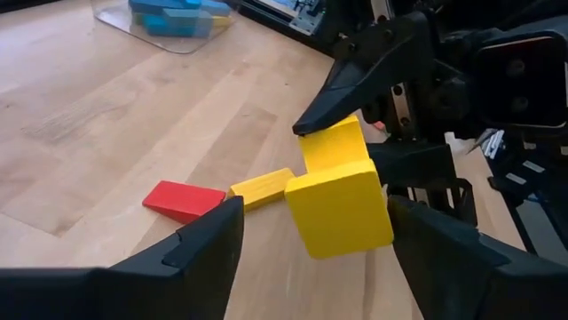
Would `dist(the red block at (178, 200)) < dist(the yellow block at (334, 196))` evaluate to true, with dist measured from the camera?

no

A rangefinder aimed at the red block at (178, 200) accidentally measured the yellow block at (334, 196) instead. Is the resulting reading for the red block at (178, 200) too low or too high?

too low

Suppose each object is pasted where the other one was. Is the yellow block at (334, 196) now to the right or left of the blue block at (158, 28)?

left

Tap the yellow block at (334, 196) on its side farthest from the red block at (178, 200). Does it scoot right or left as the camera sees it?

left

